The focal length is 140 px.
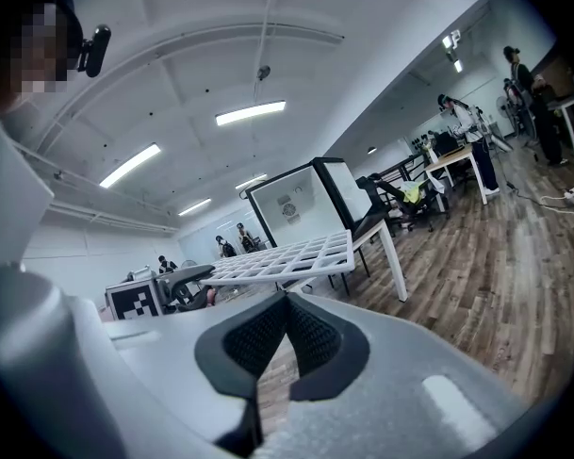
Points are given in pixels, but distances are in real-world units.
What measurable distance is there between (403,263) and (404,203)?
2.629 ft

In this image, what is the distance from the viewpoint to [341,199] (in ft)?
2.31

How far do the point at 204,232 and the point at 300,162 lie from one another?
14.298 feet

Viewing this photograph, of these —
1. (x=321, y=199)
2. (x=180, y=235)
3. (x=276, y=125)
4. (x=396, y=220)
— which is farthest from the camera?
(x=180, y=235)

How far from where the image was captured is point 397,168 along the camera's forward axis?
6.540ft

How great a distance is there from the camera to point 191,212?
15.877 feet

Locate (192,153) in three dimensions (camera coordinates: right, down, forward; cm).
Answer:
(-237.4, -189.6, 289.6)

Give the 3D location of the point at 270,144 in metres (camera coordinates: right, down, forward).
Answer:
(-0.541, -2.702, 4.077)

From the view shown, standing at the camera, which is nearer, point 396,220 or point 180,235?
point 396,220

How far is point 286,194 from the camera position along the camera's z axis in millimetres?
914

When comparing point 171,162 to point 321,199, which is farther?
point 171,162

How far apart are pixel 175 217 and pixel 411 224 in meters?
6.90

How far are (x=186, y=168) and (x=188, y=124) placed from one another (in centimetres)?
150.1

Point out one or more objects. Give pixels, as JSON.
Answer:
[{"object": "white ceiling", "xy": [174, 42]}]

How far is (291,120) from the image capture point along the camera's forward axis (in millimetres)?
3198

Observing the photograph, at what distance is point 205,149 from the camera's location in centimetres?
302.6

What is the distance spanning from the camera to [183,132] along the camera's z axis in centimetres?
216.6

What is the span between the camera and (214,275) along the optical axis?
0.22 m
